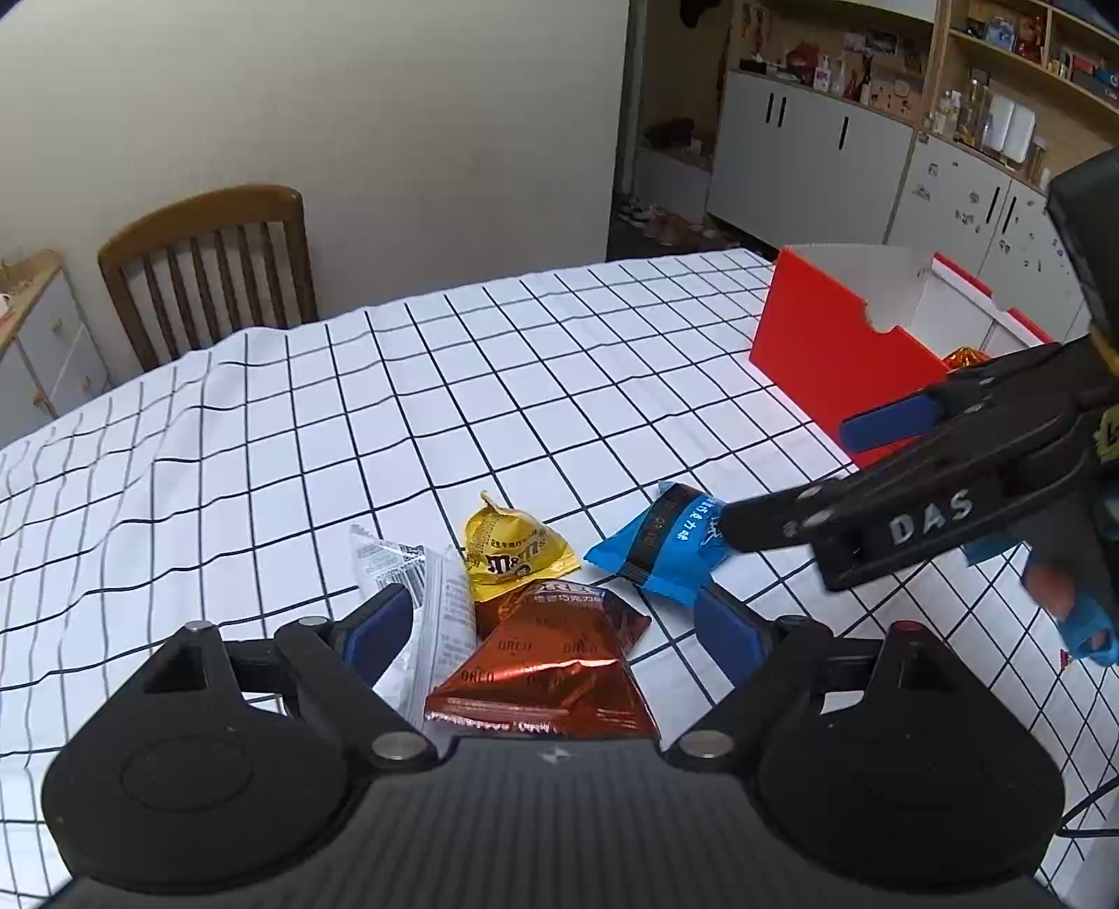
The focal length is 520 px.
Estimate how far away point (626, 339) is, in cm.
42.4
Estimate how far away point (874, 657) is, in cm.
7.3
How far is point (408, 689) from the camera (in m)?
0.184
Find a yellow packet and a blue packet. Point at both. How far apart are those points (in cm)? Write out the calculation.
Yellow packet: pixel (510, 550), depth ≈ 24.2 cm
Blue packet: pixel (670, 547), depth ≈ 23.9 cm
Difference in the image plane ≈ 7.4 cm
Depth difference = 24.2 − 23.9 = 0.3 cm
Straight-line distance = √(difference in the image plane² + depth difference²) = √(7.4² + 0.3²) = 7.4 cm
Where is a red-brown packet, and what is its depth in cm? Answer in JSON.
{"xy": [550, 670], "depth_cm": 17.0}
